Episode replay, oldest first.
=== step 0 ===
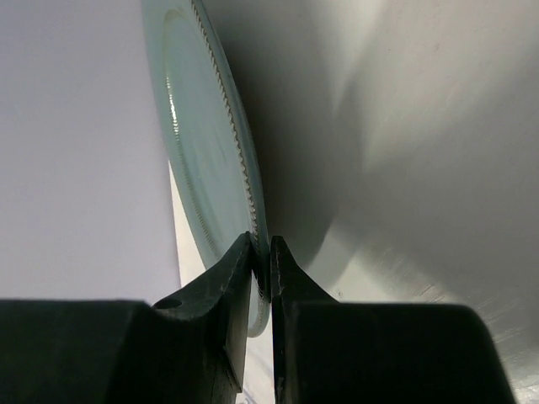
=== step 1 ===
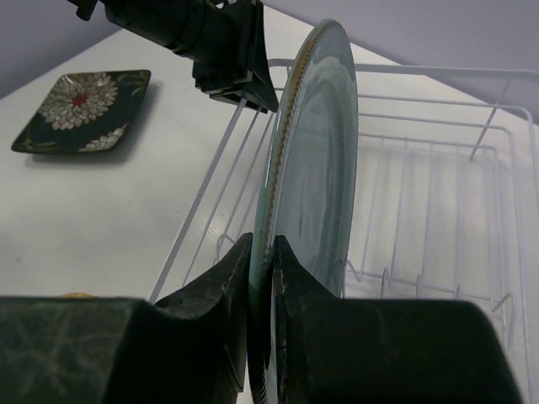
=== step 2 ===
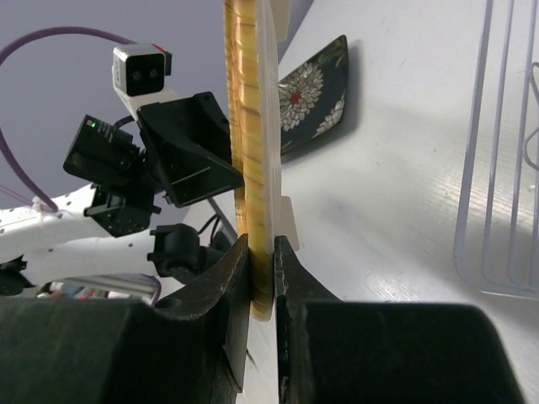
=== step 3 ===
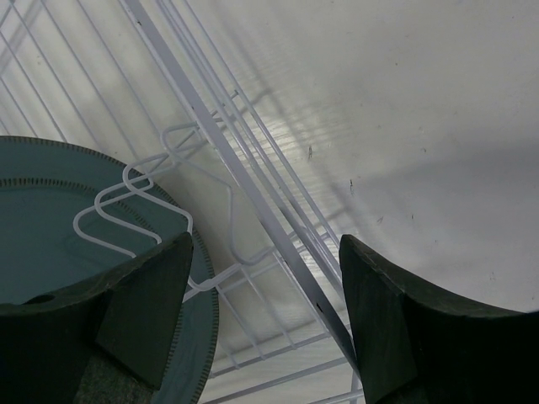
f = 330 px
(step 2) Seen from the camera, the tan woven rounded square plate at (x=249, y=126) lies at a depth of 11.6 cm.
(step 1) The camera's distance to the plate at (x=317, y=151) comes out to 19.9 cm.
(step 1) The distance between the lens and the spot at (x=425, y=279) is 35.0 cm.
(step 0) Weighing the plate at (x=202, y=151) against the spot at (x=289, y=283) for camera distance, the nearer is the spot at (x=289, y=283).
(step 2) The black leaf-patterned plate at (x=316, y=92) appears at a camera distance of 59.6 cm.
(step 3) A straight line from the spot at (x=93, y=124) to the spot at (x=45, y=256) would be 12.6 cm long.
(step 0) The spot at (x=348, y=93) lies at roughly 11.2 cm from the camera.
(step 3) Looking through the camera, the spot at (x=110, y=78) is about 28.0 cm away.
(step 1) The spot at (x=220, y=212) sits 43.2 cm from the camera.
